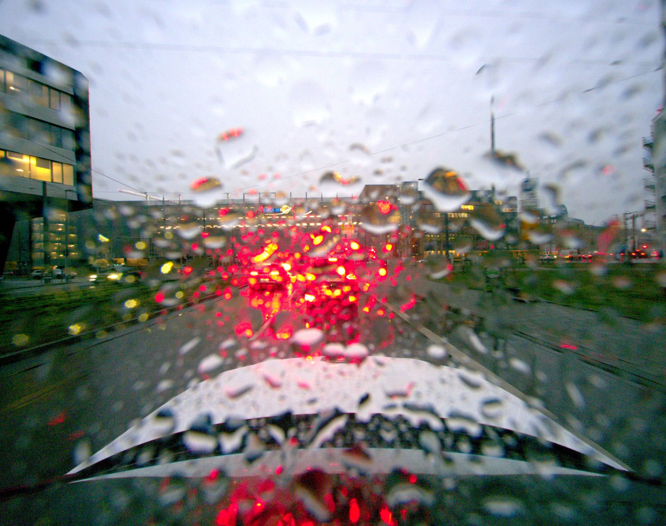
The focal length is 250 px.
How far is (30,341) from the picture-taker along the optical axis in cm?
470

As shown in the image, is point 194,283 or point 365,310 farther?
point 194,283

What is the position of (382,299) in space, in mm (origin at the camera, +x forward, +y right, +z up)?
(9975, 1808, -1516)

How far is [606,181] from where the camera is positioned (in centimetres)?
665

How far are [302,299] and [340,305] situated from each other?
4.20 ft

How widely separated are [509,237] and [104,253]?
41.5 meters

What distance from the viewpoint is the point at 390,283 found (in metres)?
15.4

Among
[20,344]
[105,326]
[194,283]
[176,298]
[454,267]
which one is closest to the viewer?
[20,344]

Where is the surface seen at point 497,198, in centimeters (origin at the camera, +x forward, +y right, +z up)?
(806, 516, 200)

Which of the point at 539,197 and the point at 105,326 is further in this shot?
the point at 539,197

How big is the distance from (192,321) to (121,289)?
13608mm

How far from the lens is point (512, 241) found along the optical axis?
797cm

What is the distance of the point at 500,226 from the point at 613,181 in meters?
2.70

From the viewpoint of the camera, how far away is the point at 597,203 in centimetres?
682

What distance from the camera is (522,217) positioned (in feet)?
25.1

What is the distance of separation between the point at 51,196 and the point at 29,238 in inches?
476

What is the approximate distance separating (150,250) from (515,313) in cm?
5075

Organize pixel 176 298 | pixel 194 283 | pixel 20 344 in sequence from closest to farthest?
pixel 20 344 < pixel 176 298 < pixel 194 283

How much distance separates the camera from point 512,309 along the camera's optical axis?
682 cm

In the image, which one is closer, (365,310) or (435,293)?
(365,310)

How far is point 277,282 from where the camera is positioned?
47.0ft

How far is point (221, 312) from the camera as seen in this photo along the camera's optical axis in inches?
308

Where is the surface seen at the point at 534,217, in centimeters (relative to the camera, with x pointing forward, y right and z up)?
(771, 609, 134)
